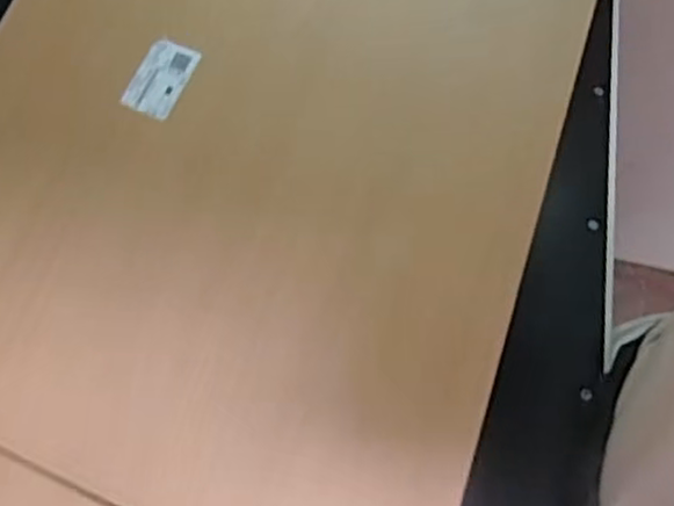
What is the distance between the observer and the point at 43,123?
0.546m

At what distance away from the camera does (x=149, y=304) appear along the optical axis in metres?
0.521

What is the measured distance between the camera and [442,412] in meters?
0.488

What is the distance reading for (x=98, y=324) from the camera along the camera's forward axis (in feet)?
1.671

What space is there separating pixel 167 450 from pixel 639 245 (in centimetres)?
108.5

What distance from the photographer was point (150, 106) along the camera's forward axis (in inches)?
20.80

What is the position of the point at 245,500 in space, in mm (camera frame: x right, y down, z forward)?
(-57, 142, 473)

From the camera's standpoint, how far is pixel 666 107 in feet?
3.839

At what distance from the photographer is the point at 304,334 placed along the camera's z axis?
1.699 ft

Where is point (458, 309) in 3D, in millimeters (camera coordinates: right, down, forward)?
(77, 33, 516)

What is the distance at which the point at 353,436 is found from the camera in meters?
0.486

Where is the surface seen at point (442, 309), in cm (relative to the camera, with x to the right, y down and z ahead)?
(6.7, 3.3, 51.9)

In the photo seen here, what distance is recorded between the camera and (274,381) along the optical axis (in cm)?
49.9
